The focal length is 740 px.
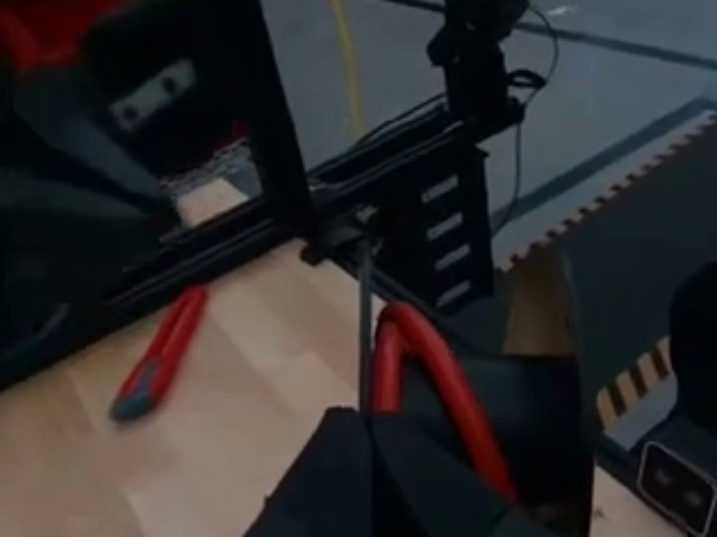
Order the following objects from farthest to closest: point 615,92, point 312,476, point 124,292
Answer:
point 615,92, point 124,292, point 312,476

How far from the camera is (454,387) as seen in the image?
0.116 m

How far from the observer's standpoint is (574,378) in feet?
0.414

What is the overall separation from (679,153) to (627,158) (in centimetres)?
12.6

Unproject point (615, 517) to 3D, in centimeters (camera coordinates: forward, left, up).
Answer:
(40.5, -14.1, -13.7)

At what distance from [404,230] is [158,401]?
1.046ft

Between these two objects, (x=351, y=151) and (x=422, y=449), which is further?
(x=351, y=151)

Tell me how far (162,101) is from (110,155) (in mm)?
71

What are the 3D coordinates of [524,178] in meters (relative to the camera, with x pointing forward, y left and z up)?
(2.056, -0.447, 0.241)

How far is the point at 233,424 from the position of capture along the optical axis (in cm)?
51.9

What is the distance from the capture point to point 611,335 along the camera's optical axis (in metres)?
1.481

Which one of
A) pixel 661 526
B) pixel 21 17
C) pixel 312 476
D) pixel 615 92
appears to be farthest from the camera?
pixel 615 92

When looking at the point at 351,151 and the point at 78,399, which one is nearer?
the point at 78,399

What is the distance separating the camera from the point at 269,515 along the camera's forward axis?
7.0 centimetres

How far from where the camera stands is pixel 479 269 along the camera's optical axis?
2.730ft

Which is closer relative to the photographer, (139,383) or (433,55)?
(139,383)

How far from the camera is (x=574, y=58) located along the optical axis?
261.4cm

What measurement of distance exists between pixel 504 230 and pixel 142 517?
1518mm

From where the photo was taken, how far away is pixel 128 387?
1.837 feet

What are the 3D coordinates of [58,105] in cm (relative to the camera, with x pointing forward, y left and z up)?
(20.8, 8.6, 4.6)

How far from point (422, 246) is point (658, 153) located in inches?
56.36

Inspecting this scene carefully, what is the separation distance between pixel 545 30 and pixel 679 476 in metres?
2.699

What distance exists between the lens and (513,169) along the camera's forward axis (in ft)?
6.932
